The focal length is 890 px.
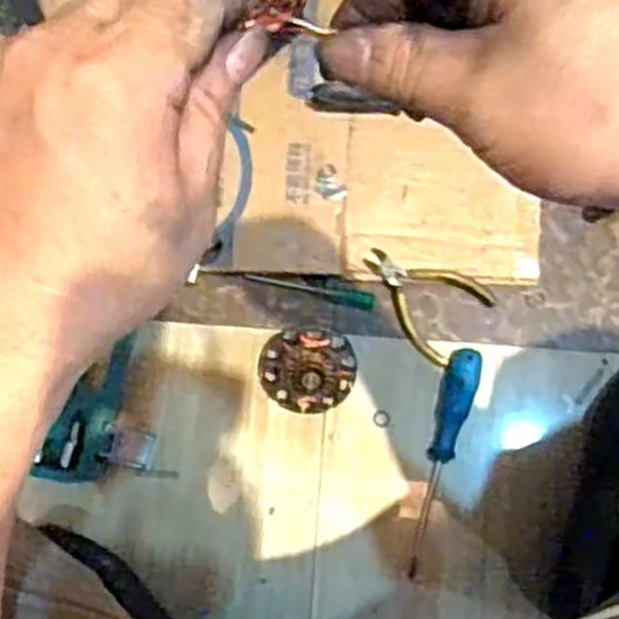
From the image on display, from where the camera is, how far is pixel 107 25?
25.5 centimetres

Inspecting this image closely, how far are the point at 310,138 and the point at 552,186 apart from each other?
0.560 meters

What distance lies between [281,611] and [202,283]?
29.5 centimetres

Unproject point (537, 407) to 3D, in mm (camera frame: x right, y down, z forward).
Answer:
(200, 86, 767)

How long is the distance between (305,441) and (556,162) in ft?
1.826

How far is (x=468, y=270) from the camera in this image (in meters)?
0.794

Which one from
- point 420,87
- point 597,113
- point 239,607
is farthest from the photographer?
point 239,607

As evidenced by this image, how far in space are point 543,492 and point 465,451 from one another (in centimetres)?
7.7

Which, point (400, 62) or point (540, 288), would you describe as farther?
point (540, 288)

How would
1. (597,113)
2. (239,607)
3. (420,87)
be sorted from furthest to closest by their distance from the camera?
(239,607) > (420,87) > (597,113)

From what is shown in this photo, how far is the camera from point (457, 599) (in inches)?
28.65

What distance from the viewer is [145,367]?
0.783m

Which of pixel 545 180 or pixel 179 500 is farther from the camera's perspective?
pixel 179 500

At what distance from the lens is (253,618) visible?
0.735 metres

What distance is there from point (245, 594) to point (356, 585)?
3.74 inches

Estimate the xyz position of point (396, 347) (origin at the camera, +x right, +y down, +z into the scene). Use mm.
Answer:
(78, 34, 788)

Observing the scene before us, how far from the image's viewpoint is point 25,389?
0.261m

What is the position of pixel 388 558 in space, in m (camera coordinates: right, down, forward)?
(0.068, 0.214, 0.745)

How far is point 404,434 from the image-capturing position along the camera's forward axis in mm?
780

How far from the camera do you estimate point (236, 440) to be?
0.775 m

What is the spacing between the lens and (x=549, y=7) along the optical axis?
0.233m

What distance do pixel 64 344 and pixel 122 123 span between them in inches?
2.56
